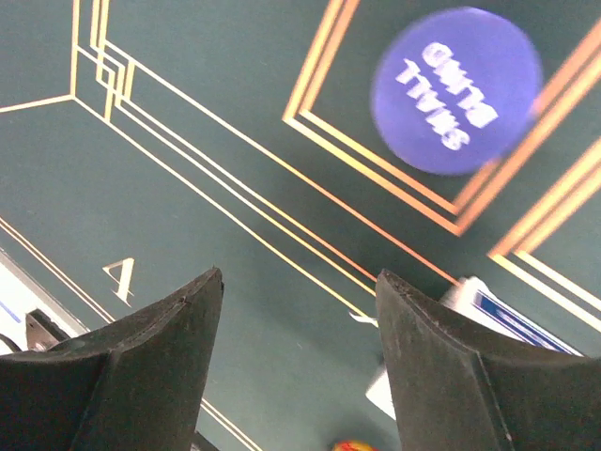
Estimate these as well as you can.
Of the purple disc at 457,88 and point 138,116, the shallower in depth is the purple disc at 457,88.
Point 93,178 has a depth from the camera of 22.1 centimetres.
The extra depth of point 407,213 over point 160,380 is 5.0 centimetres.
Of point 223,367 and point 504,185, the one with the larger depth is point 223,367.
